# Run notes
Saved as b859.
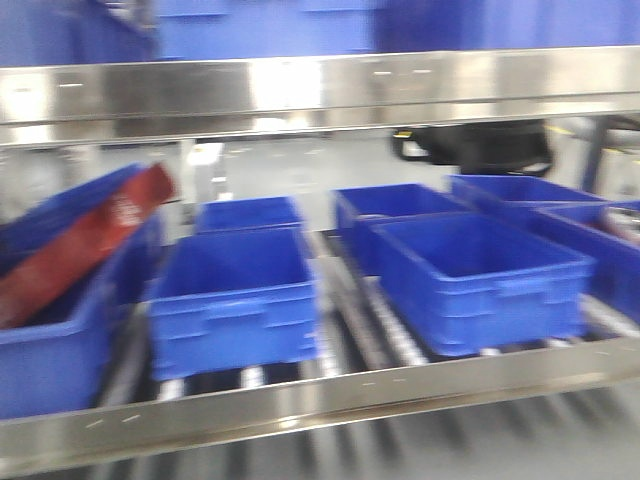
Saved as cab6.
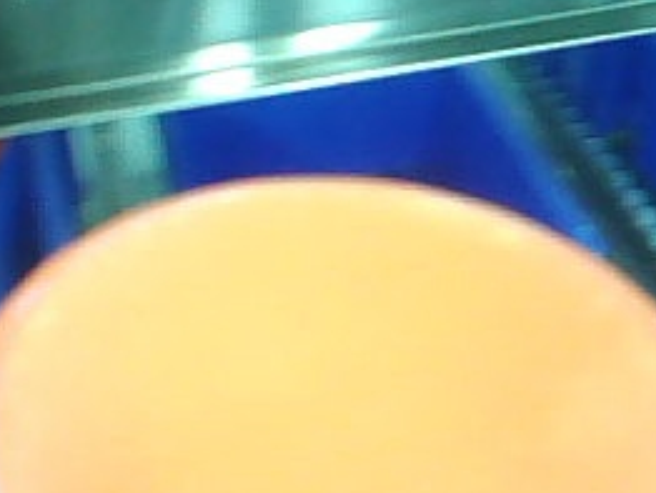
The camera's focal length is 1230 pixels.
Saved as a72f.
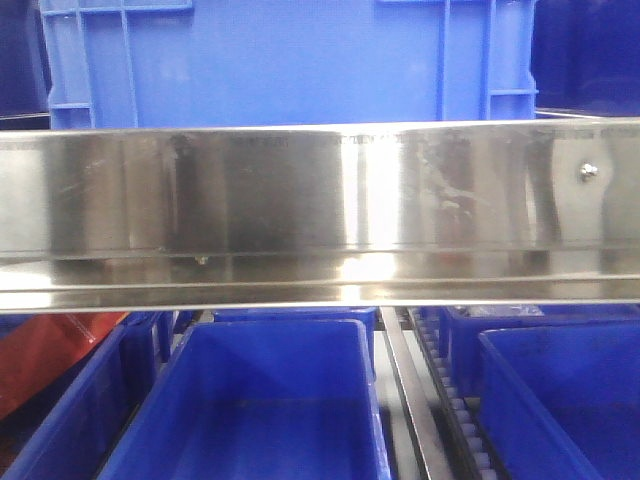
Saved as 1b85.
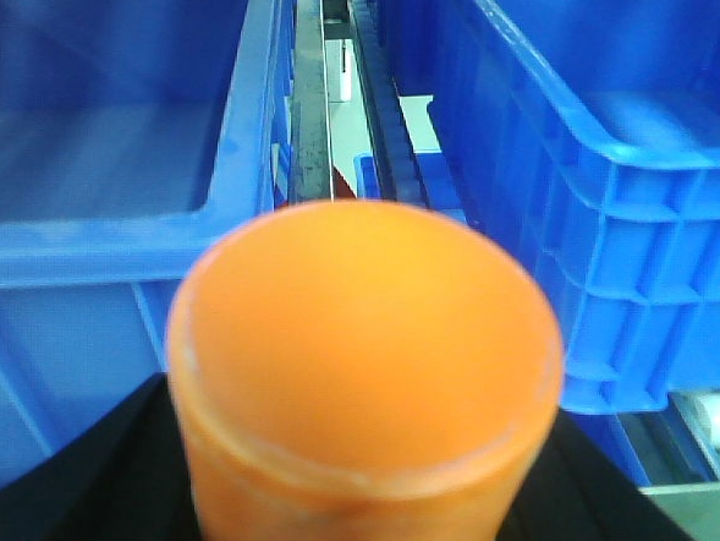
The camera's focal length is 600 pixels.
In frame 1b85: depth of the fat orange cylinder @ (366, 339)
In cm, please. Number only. 7.4
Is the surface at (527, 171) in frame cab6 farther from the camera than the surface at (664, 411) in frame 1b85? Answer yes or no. yes
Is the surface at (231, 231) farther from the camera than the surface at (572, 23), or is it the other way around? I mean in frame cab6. surface at (572, 23)
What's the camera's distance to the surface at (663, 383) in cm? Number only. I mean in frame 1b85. 32.7
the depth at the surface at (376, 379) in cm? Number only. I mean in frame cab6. 8.2
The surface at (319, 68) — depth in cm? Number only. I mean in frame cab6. 61.1
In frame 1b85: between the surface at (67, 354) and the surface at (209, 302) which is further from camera surface at (67, 354)
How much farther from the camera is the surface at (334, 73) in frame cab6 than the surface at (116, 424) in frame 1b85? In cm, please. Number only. 52.9
